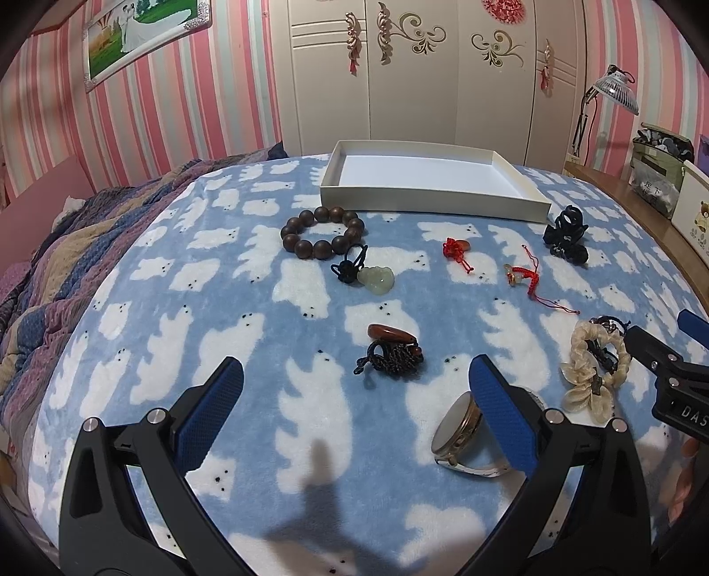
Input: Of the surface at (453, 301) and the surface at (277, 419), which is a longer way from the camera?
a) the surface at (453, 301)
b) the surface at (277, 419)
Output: a
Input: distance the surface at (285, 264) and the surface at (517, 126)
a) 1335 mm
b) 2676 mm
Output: a
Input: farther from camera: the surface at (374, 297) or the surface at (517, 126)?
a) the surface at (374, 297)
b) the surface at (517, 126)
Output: b
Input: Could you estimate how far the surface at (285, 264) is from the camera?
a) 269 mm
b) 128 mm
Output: a
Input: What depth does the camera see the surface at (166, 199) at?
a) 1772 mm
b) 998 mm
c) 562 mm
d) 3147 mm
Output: b
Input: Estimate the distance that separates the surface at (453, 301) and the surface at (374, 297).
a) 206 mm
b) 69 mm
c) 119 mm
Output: b
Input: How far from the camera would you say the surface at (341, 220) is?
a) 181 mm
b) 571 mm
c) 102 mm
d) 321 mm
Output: d
